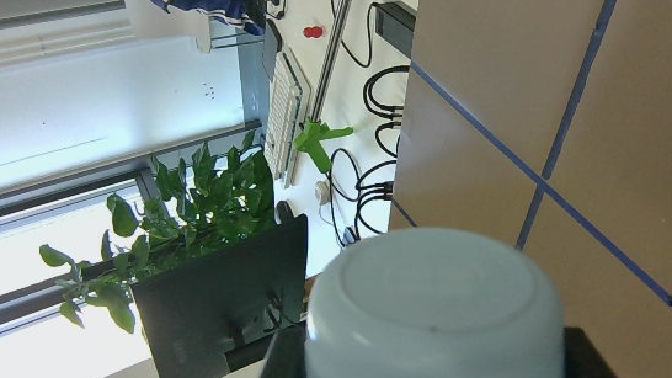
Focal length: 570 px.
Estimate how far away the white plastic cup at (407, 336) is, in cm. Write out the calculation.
Physical size ≈ 5.5 cm
Opposite edges: (308, 336), (561, 336)
Apparent size = 561 − 308 = 253 px
Distance from the camera = focal length × physical size / apparent size = 570 × 5.5 / 253 = 12.4 cm
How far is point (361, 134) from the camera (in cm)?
105.7
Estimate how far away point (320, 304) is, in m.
0.126
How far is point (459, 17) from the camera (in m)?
0.601
